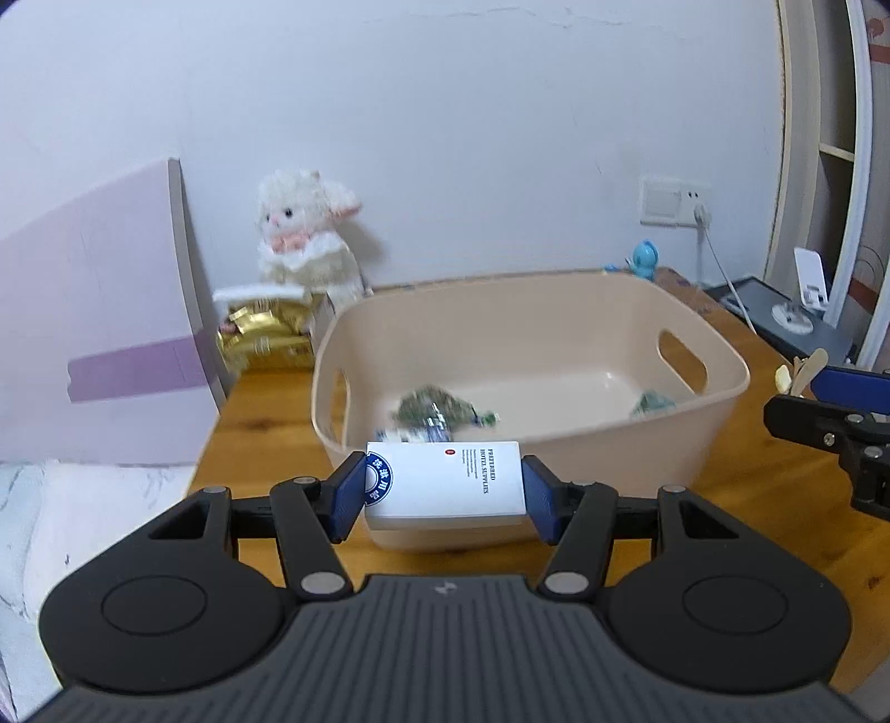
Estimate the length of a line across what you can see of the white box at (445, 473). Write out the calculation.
Actual size ~ 3.1 cm
Endpoints: (445, 442), (445, 529)
Size in the image = 529 - 442 = 87 px
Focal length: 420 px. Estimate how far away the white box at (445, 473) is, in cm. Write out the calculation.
Depth = focal length * actual size / size in the image = 420 * 3.1 / 87 = 15.0 cm
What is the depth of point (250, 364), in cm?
48.0
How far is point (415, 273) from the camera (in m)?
0.685
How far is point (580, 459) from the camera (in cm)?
21.7
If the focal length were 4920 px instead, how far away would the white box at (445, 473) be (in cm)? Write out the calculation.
Depth = focal length * actual size / size in the image = 4920 * 3.1 / 87 = 175.3 cm
